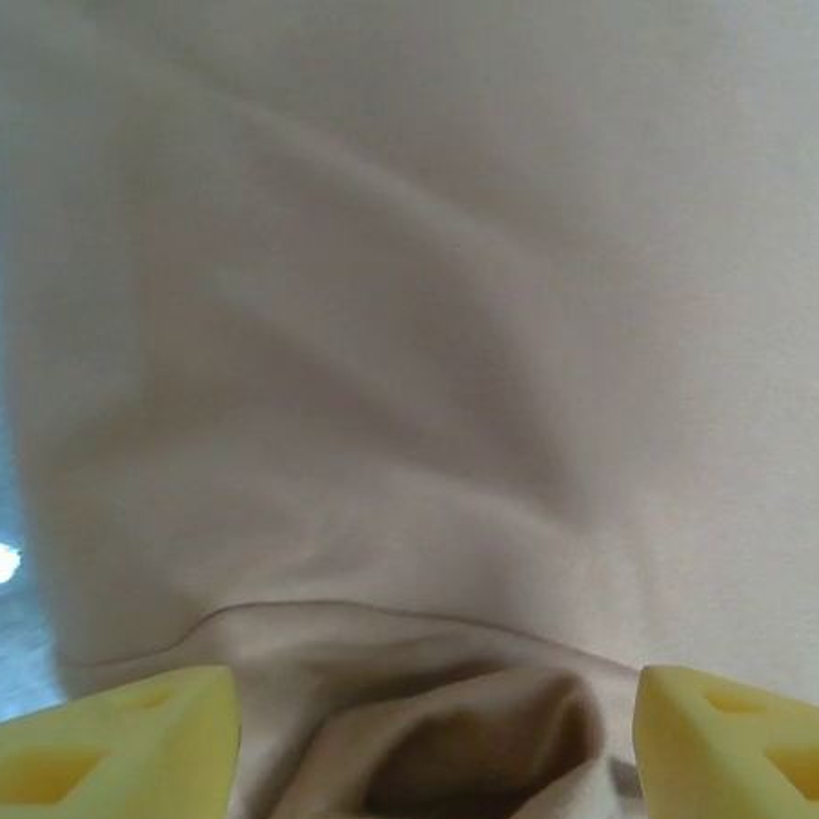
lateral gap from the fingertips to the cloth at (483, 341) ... Right 0.3 inches.
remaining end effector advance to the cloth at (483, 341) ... 1.4 inches.
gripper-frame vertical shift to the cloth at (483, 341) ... Up 1.5 inches.
